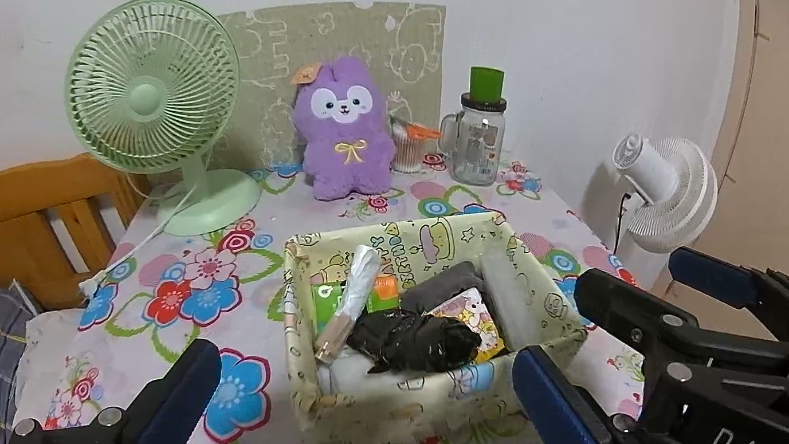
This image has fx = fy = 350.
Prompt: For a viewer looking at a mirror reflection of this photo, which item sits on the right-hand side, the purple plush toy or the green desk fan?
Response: the green desk fan

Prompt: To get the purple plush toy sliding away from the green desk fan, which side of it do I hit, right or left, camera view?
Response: left

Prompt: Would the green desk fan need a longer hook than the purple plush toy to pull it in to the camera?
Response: no

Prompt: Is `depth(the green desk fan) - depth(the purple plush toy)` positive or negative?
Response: negative

